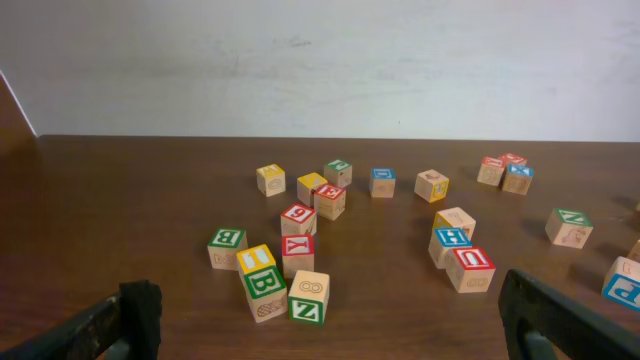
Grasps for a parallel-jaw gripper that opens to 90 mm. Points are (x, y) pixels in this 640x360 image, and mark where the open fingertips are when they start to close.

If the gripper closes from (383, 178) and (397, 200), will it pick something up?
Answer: Yes

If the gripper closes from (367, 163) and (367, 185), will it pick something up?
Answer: No

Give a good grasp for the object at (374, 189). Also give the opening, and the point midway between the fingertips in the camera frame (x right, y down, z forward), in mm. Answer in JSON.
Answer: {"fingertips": [[362, 187], [400, 190]], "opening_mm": 52, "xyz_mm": [84, 12, 453]}

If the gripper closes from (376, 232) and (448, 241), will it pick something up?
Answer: No

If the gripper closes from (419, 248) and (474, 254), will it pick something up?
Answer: Yes

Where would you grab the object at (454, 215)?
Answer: [[429, 266], [477, 232]]

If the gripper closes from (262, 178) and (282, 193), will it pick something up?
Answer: Yes

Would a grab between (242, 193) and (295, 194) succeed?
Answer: No

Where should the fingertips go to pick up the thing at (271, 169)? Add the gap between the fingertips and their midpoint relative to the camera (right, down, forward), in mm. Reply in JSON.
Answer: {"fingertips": [[254, 190], [288, 180]], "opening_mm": 52, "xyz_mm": [-69, 7, 460]}

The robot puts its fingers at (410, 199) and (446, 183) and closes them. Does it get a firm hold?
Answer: Yes

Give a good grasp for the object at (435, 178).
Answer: [[411, 197], [453, 188]]

